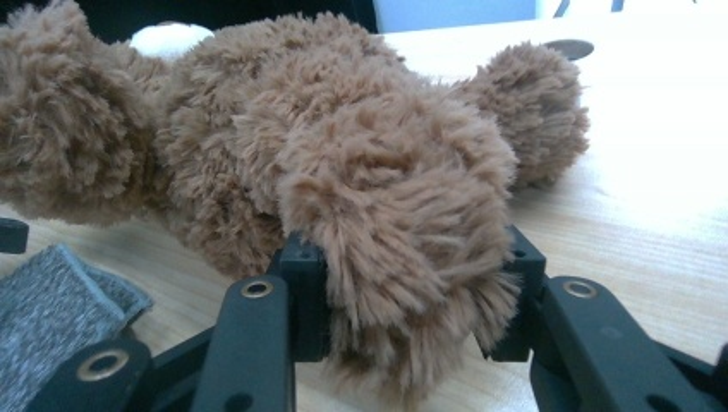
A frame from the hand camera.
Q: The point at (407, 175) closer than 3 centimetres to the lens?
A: No
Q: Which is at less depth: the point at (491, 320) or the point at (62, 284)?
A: The point at (491, 320)
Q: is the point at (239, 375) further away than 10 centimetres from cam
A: No
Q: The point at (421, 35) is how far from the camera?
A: 42.9 centimetres
